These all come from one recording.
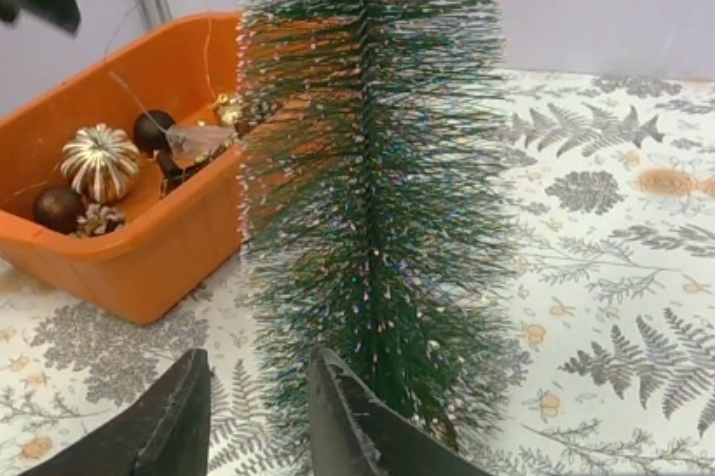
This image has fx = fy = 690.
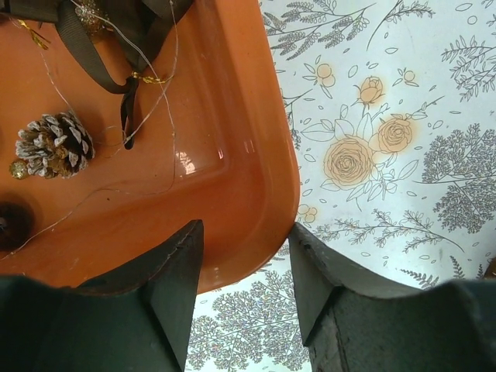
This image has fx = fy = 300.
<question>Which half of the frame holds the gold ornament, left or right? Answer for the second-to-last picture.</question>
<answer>left</answer>
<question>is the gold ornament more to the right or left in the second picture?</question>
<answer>left</answer>
